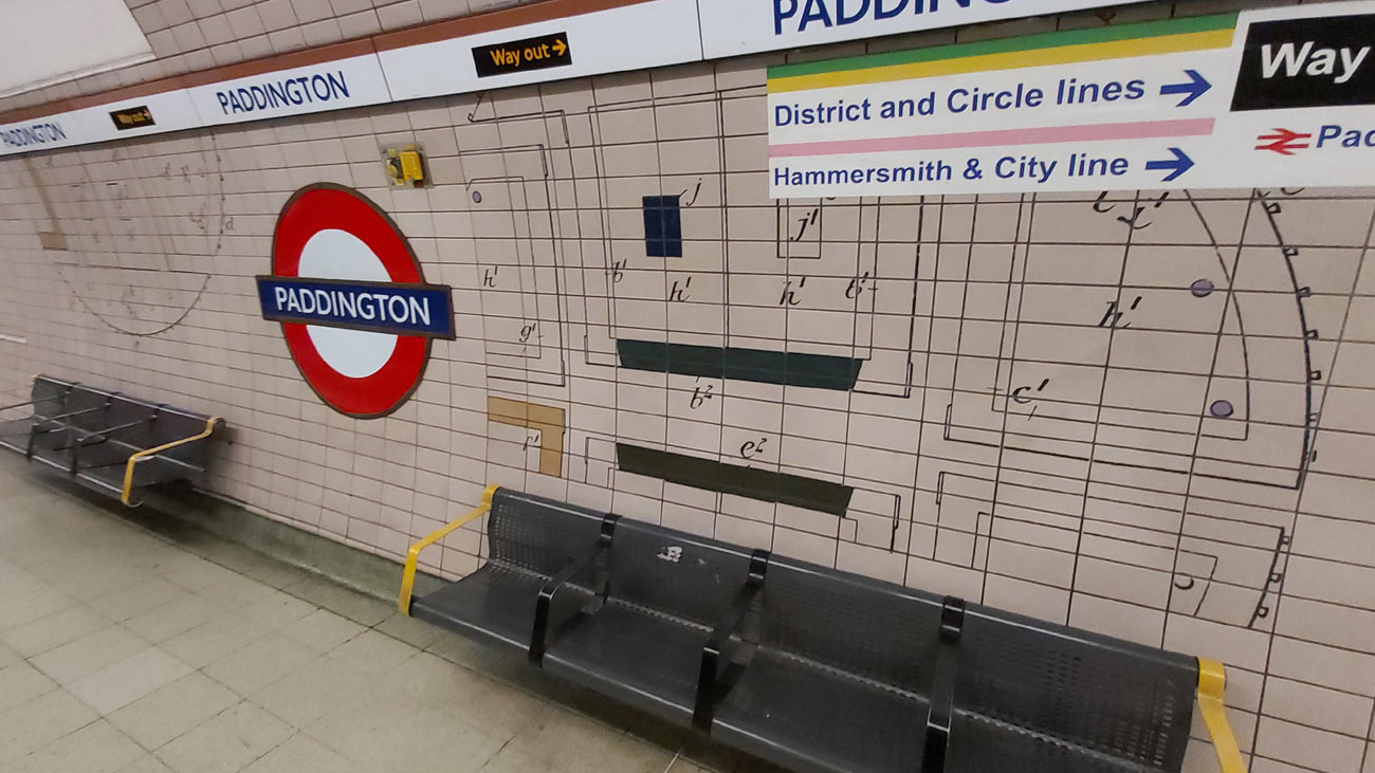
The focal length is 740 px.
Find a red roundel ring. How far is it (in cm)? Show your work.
Pixel: (309, 343)
Endpoints: (322, 185), (374, 418)
Apparent span = √((374 − 322)² + (418 − 185)²) = 239 px
True span ≈ 103.4 cm
Depth = focal length × true span ÷ apparent span = 740 × 103.4 ÷ 239 = 320.2 cm
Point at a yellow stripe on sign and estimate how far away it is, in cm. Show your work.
Pixel: (1007, 62)
Endpoints: (770, 86), (1231, 38)
Apparent span = √((1231 − 770)² + (86 − 38)²) = 463 px
True span ≈ 108.2 cm
Depth = focal length × true span ÷ apparent span = 740 × 108.2 ÷ 463 = 172.9 cm
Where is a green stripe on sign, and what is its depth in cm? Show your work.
Pixel: (1012, 43)
Endpoints: (769, 74), (1235, 16)
Apparent span = √((1235 − 769)² + (74 − 16)²) = 470 px
True span ≈ 107.2 cm
Depth = focal length × true span ÷ apparent span = 740 × 107.2 ÷ 470 = 168.8 cm
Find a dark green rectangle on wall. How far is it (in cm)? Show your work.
Pixel: (740, 363)
Endpoints: (618, 353), (857, 373)
Apparent span = √((857 − 618)² + (373 − 353)²) = 240 px
True span ≈ 75.3 cm
Depth = focal length × true span ÷ apparent span = 740 × 75.3 ÷ 240 = 232.2 cm
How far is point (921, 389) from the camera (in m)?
2.08
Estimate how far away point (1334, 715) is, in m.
1.78
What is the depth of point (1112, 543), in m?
1.93
